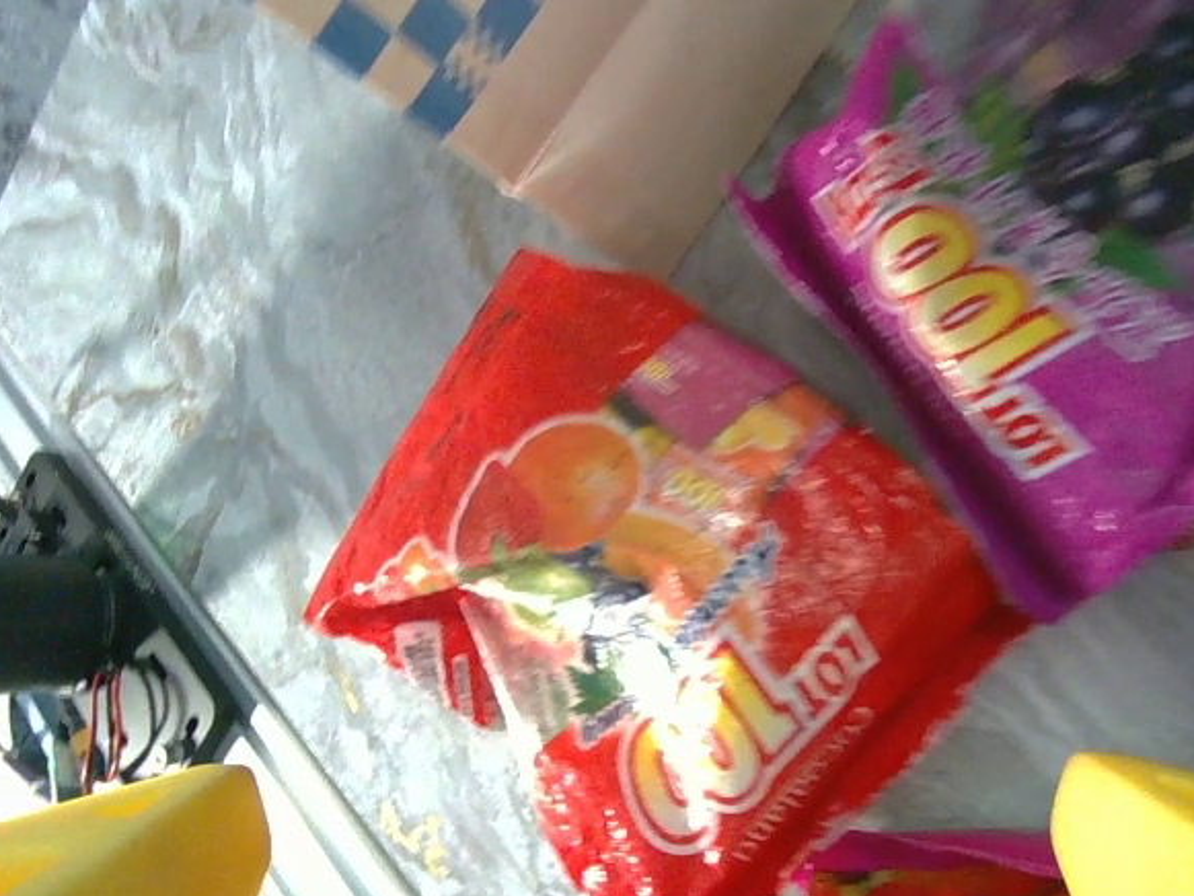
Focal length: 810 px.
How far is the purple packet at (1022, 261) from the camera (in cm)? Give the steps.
True size ~ 11.4 cm
Endpoints: (1022, 50), (1022, 603)
Size in the image = 603 - 50 = 553 px
Depth = focal length * true size / size in the image = 810 * 11.4 / 553 = 16.7 cm
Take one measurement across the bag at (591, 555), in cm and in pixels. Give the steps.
True size ~ 15.0 cm
Endpoints: (431, 393), (843, 812)
Size in the image = sqrt((843 - 431)**2 + (812 - 393)**2) = 588 px
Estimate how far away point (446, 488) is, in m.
0.20
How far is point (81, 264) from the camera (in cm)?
42.4
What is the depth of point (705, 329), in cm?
20.3
